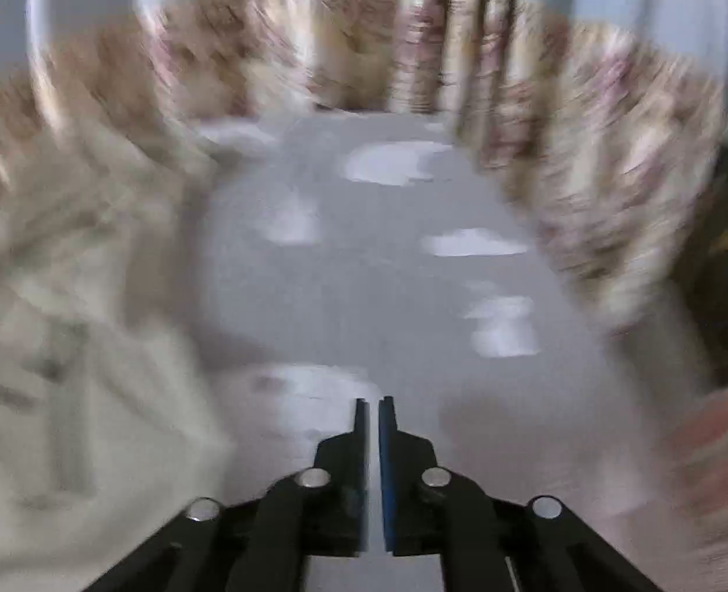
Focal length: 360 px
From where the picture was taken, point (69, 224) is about 206 millimeters away.
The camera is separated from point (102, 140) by 278 millimeters.
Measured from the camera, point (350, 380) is 174 millimeters away.
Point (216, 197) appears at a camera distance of 314 millimeters.
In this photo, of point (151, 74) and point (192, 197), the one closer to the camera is point (192, 197).
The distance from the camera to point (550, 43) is 474 millimeters.
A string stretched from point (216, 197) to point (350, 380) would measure 237 millimeters.
